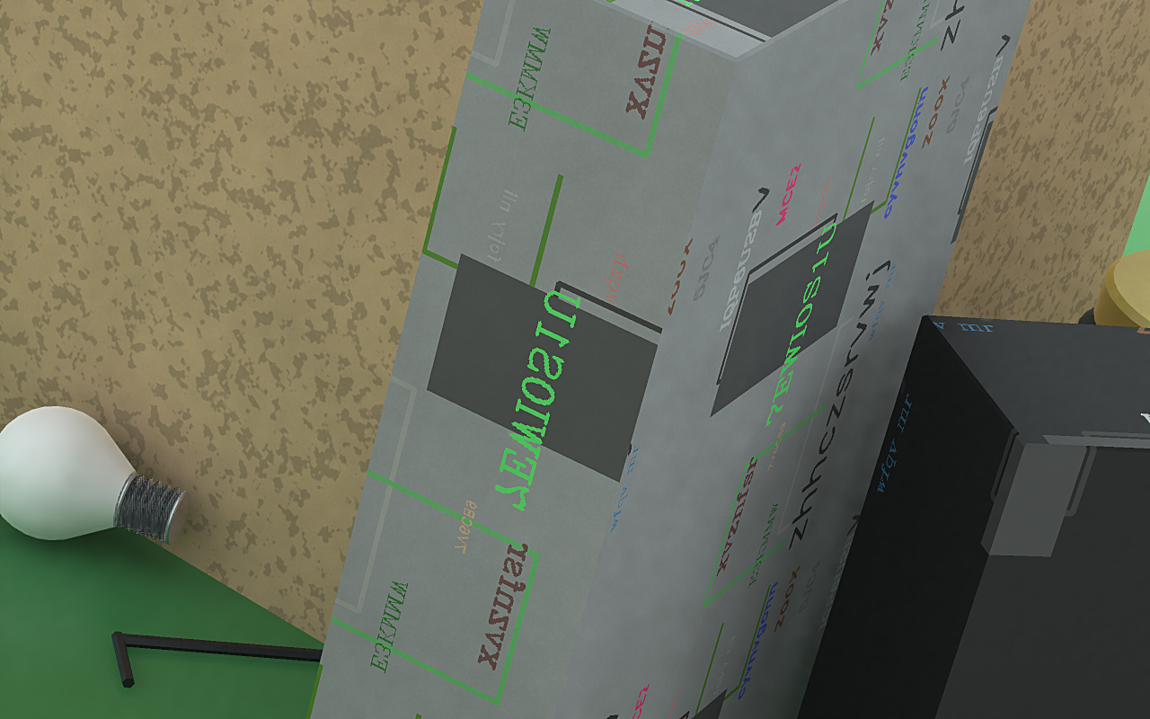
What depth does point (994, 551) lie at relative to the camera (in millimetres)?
1025

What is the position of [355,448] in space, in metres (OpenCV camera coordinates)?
(-0.062, 0.025, 1.171)

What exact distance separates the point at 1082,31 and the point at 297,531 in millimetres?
329

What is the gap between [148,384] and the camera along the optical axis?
3.964ft

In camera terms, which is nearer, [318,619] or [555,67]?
[555,67]

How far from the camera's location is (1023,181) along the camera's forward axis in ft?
4.480

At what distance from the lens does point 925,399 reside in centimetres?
105.9

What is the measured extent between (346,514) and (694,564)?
19.8 centimetres

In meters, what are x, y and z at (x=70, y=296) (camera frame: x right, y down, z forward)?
(-0.147, -0.018, 1.216)

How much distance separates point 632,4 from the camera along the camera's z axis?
89.6cm

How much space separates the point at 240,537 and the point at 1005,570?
0.268m

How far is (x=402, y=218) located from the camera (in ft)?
3.741

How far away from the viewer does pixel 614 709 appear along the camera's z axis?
0.996 m

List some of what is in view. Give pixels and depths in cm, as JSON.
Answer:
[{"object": "bulb", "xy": [79, 481], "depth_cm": 118.9}]

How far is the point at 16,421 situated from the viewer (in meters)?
1.199

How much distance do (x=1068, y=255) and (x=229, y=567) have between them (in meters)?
0.362

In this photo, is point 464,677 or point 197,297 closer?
point 464,677

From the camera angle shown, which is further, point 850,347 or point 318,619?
point 318,619
